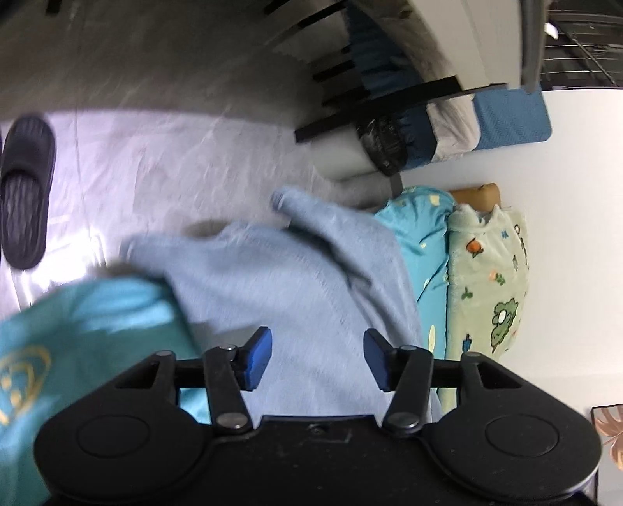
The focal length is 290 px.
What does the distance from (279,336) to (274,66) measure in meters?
0.922

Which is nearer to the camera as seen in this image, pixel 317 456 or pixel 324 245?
pixel 317 456

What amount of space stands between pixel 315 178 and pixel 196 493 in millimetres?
970

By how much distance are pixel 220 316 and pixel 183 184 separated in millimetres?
481

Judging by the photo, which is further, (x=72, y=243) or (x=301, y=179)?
(x=301, y=179)

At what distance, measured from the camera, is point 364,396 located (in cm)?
32.5

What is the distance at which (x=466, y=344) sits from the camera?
2.521ft

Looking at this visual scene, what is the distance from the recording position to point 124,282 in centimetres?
21.4

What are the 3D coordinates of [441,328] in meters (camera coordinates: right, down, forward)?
(0.335, 0.166, 0.731)

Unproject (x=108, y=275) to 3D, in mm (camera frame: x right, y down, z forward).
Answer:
(-391, 16, 438)

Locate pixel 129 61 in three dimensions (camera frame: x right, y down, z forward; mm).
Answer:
(-427, -464, 421)

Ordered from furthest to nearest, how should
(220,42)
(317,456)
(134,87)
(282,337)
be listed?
(220,42)
(134,87)
(282,337)
(317,456)

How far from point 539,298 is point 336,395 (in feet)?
4.435

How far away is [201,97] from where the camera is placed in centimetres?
59.2

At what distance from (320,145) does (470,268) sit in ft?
1.996

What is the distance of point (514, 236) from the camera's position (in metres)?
0.877

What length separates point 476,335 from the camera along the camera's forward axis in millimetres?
776

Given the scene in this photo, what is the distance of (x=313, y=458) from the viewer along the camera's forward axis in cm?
4.9

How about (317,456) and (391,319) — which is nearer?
(317,456)

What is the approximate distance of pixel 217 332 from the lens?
0.203 metres

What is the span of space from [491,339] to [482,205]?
1.876 ft

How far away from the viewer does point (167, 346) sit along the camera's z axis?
7.70 inches

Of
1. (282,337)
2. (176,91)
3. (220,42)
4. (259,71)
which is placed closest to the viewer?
(282,337)
